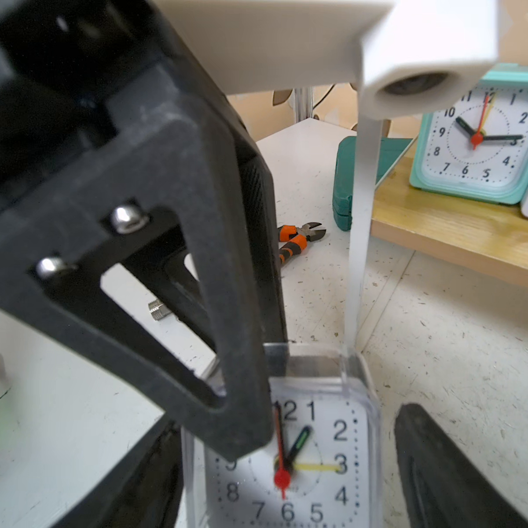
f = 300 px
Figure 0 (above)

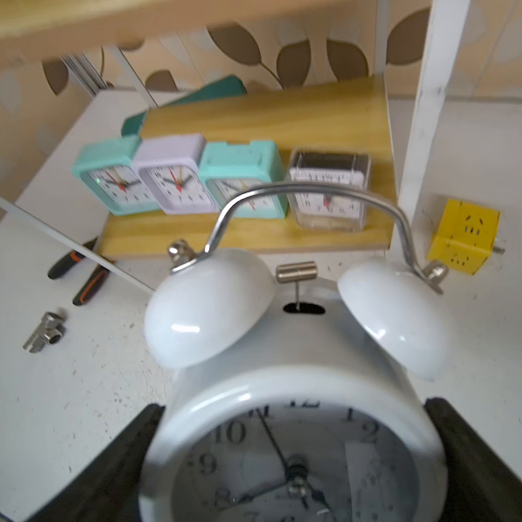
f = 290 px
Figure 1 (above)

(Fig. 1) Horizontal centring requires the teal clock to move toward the right.
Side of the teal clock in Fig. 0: right.
